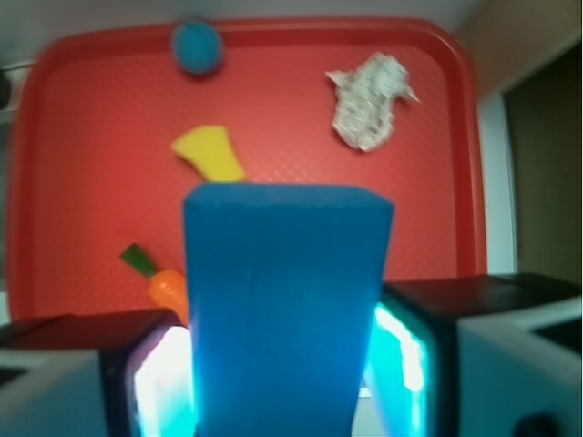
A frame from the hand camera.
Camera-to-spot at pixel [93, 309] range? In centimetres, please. 24.0 cm
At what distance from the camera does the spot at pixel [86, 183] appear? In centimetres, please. 24.3 cm
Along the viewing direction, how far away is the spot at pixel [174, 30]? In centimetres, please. 23.7 cm
